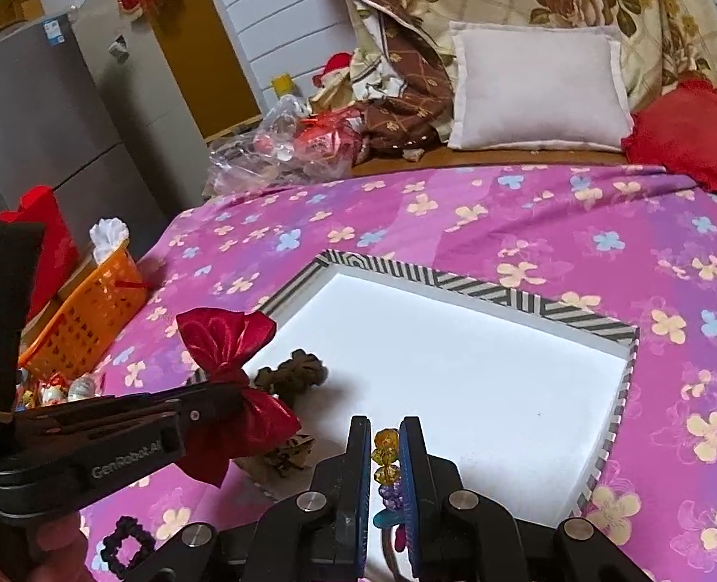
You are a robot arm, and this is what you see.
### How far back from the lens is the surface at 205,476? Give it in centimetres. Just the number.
17.0

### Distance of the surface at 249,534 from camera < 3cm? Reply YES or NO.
NO

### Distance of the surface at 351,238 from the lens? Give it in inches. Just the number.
20.0

